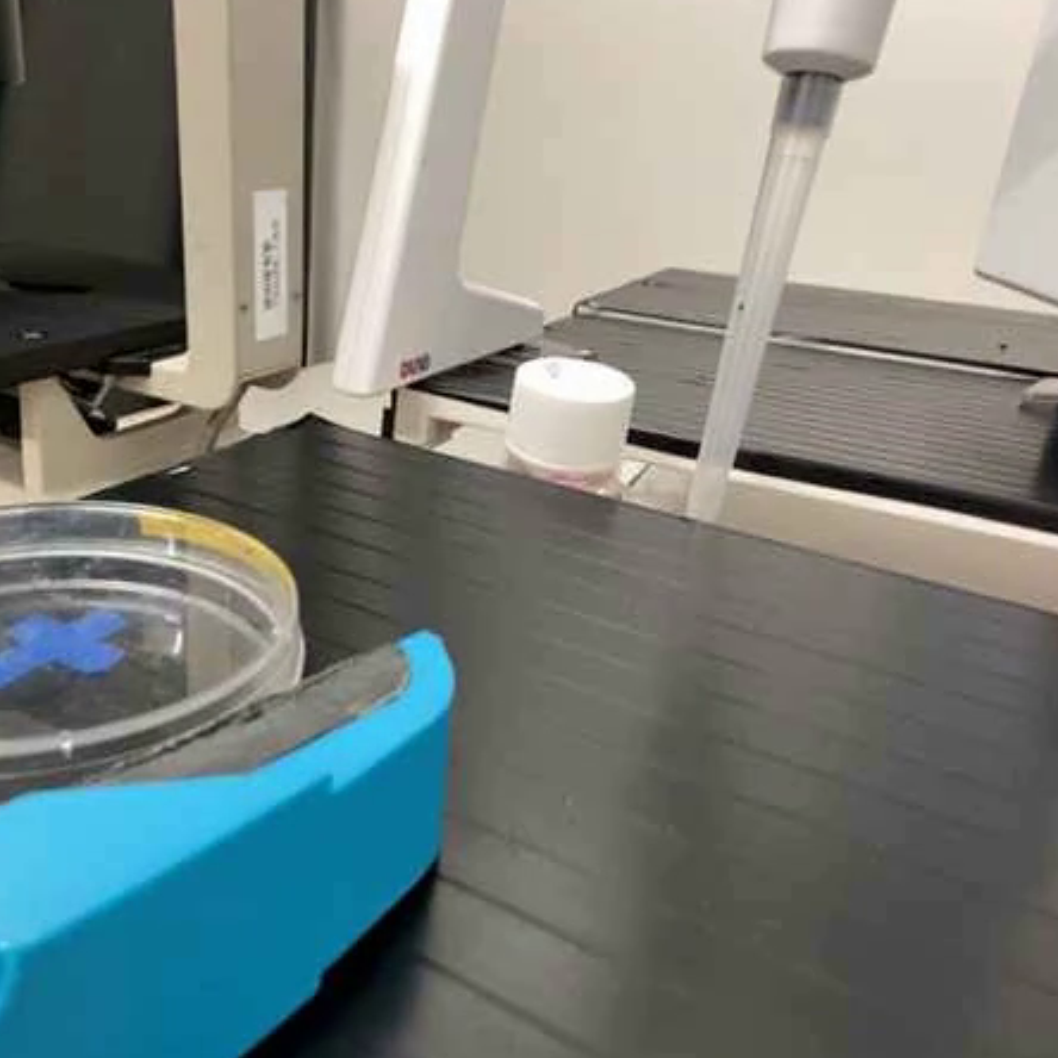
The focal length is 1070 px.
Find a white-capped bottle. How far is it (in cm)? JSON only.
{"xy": [573, 415], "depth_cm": 35.5}
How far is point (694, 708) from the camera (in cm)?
23.6
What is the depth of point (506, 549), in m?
0.31
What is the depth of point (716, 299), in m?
0.76
